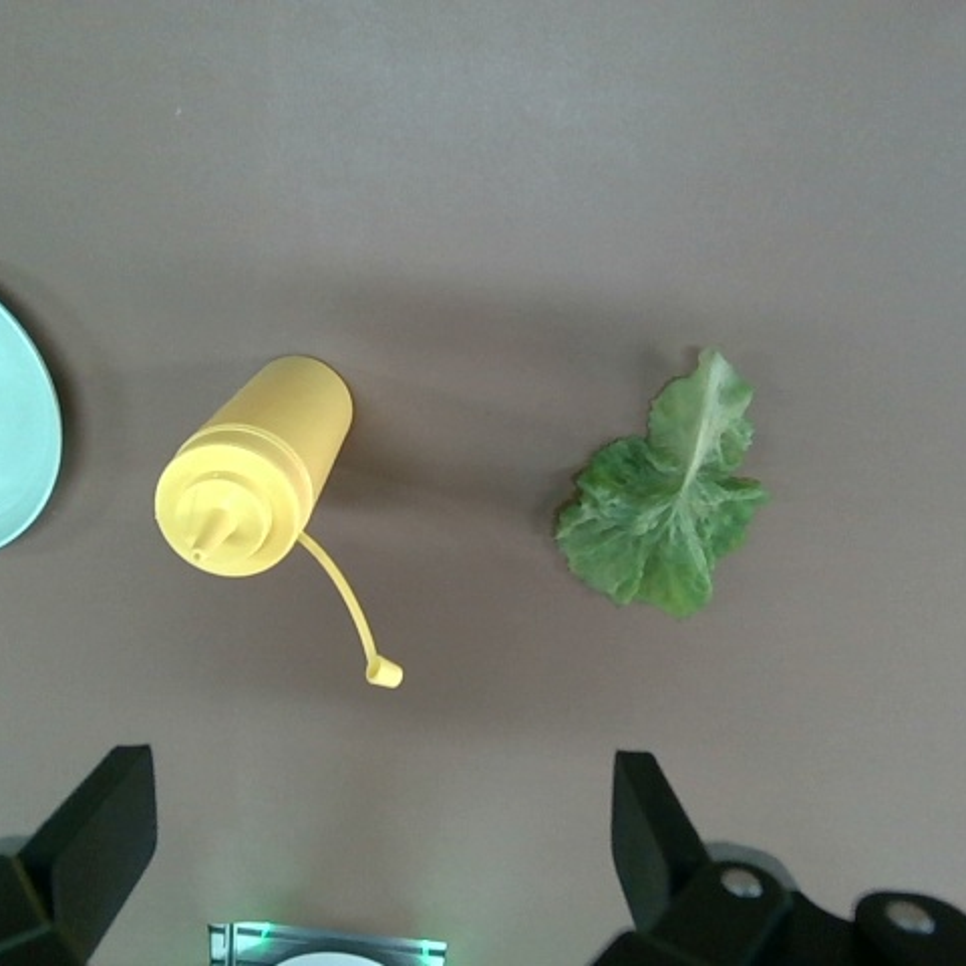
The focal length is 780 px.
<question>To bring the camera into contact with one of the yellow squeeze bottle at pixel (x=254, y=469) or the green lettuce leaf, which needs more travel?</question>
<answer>The green lettuce leaf</answer>
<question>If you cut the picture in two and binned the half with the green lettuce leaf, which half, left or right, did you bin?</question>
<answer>Right</answer>
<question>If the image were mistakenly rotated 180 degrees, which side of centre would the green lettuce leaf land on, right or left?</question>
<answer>Left</answer>
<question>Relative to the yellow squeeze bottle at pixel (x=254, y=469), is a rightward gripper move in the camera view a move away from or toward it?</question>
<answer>Away from</answer>
